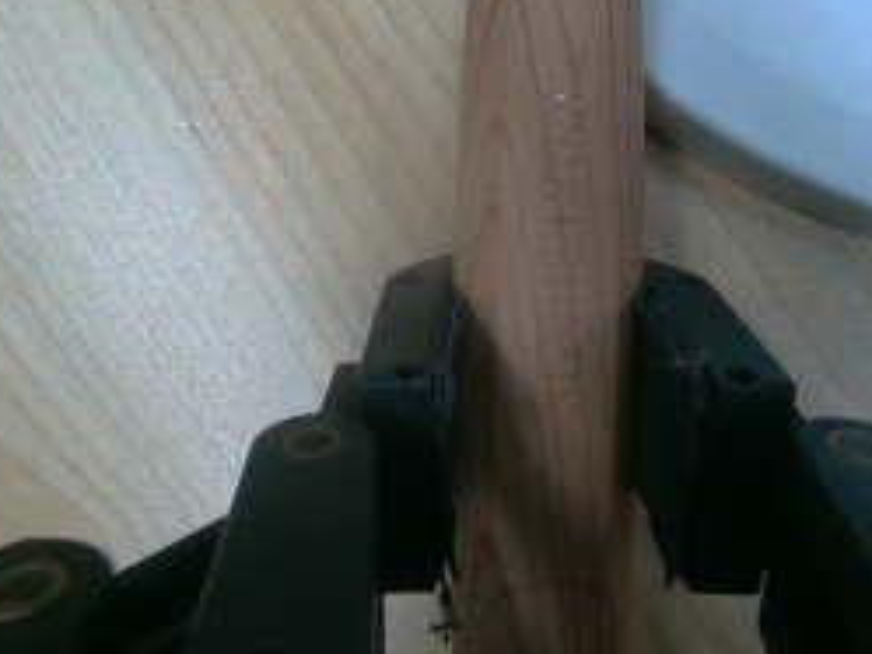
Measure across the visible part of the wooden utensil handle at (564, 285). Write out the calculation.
Physical span ≈ 2.1 cm
Edges: (458, 282), (633, 288)
Span in the image = sqrt((633 - 458)^2 + (288 - 282)^2) = 175 px
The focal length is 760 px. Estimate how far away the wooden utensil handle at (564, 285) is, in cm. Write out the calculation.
Depth = focal length * physical span / span in the image = 760 * 2.1 / 175 = 9.1 cm
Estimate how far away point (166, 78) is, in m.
0.120
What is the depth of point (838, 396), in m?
0.117
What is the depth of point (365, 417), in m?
0.076
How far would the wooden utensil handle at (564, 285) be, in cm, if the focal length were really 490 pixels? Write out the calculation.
Depth = focal length * physical span / span in the image = 490 * 2.1 / 175 = 5.9 cm
